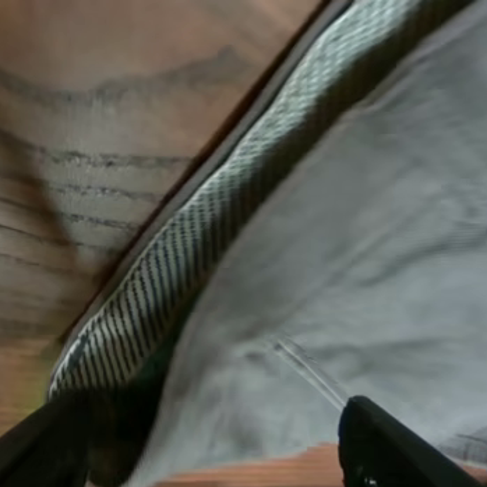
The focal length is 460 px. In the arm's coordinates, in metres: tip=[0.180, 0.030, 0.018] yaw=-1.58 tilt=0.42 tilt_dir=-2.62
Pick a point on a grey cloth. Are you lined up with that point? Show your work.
Grey cloth: at (436, 283)
Spot straight below the gripper: (198, 338)
Error right in the picture ≈ 0.063 m
Error up in the picture ≈ 0.001 m
Picture right, in the arm's axes = (cos(yaw), sin(yaw)) = (cos(-1.58), sin(-1.58)) = (-0.009, -1.000)
Picture up, in the arm's axes = (-sin(yaw), cos(yaw)) = (1.000, -0.009)
Move = error right × picture right + error up × picture up = 0.063 × (-0.009, -1.000) + 0.001 × (1.000, -0.009) = (0.000, -0.063) m
Target = tip + move = (0.180, 0.030) + (0.000, -0.063) = (0.180, -0.033) m
Distance to move = √(0.000² + (-0.063)²) = 0.063 m
Lined up (within 0.02 m)? 0.063 ≥ 0.02, so no
